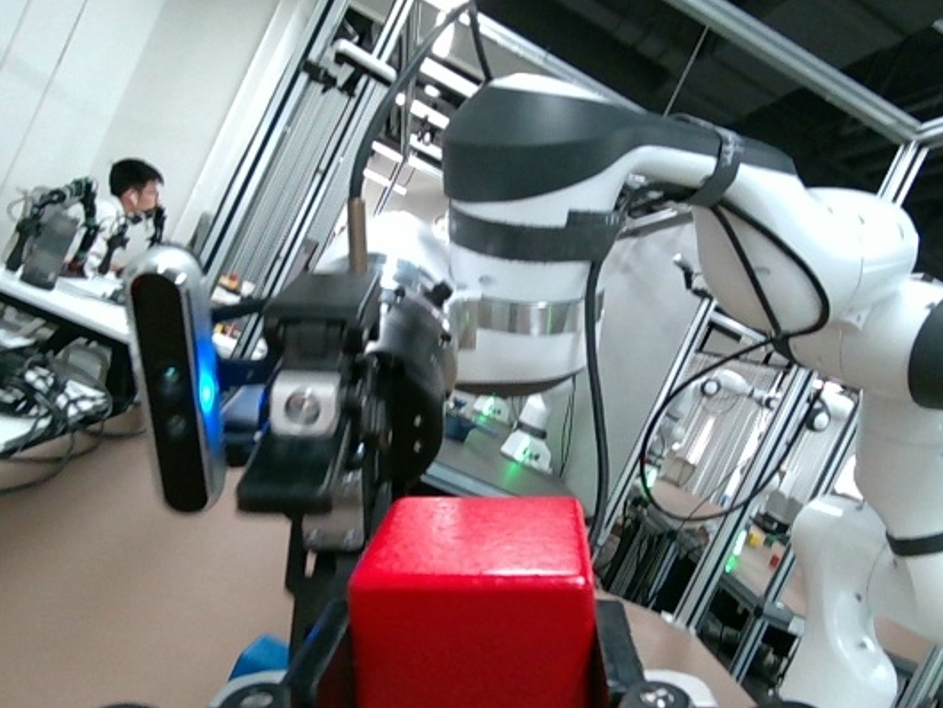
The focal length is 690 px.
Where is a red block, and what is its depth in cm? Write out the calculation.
Pixel: (471, 664)
Opposite edges: (352, 642), (594, 642)
Span in the image = 594 - 352 = 242 px
Real span ~ 4.9 cm
Distance = focal length * real span / span in the image = 690 * 4.9 / 242 = 14.0 cm
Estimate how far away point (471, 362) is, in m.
0.440
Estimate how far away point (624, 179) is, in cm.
42.5
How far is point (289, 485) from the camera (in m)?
0.232
